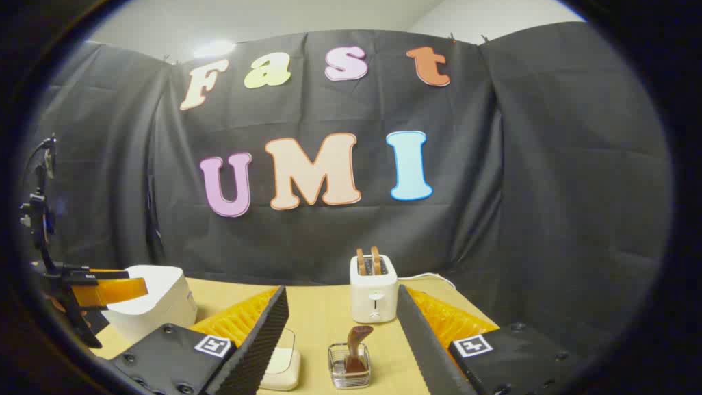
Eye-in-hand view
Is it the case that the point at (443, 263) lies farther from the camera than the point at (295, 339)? Yes
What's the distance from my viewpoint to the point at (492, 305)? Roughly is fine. Around 68 centimetres
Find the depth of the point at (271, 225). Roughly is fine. Around 73 centimetres
